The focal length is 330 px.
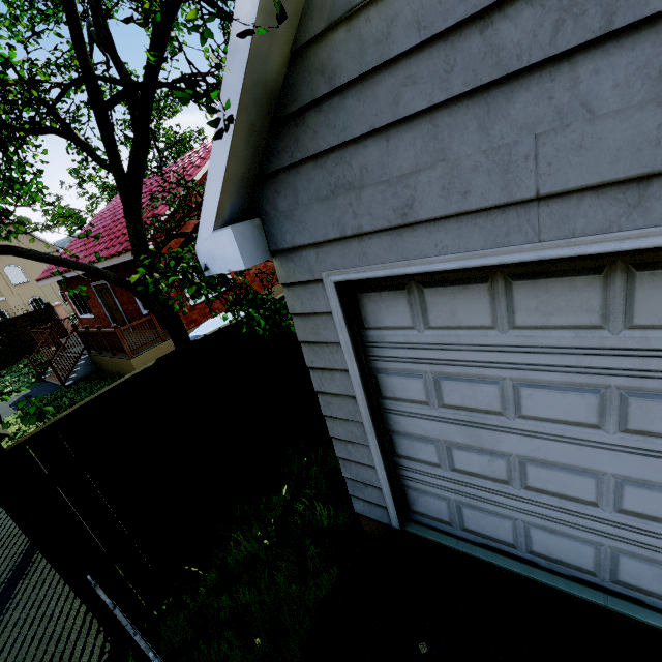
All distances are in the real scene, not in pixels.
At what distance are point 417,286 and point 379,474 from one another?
5.82 ft

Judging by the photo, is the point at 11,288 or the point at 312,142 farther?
the point at 11,288

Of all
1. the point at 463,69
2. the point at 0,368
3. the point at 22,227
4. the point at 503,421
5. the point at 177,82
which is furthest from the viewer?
the point at 0,368

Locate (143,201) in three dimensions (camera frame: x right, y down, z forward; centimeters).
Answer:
(-724, -501, 1277)

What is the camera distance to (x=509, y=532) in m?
2.59

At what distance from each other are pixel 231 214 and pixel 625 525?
3.27m

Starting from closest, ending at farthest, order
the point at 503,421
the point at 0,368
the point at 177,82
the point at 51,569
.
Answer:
the point at 503,421, the point at 177,82, the point at 51,569, the point at 0,368

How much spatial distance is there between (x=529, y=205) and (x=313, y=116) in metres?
1.25

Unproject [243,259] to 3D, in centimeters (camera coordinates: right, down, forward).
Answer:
(-61, -50, 230)

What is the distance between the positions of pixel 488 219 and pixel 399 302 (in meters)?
0.77

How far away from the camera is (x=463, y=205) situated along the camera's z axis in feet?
5.37

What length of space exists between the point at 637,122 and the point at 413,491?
2.89 meters

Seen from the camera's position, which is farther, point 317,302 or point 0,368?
point 0,368

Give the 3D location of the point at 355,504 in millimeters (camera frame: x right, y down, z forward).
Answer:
(249, 1778, 3396)

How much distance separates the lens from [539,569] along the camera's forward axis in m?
2.55

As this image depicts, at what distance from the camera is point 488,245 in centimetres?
166

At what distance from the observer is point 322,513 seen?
4.12 metres

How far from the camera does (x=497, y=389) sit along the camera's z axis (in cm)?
212

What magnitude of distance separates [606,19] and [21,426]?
13599mm

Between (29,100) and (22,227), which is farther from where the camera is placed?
(22,227)

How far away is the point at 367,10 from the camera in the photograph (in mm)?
1530

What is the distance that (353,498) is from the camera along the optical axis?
3.38 m

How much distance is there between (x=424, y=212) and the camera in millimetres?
1754
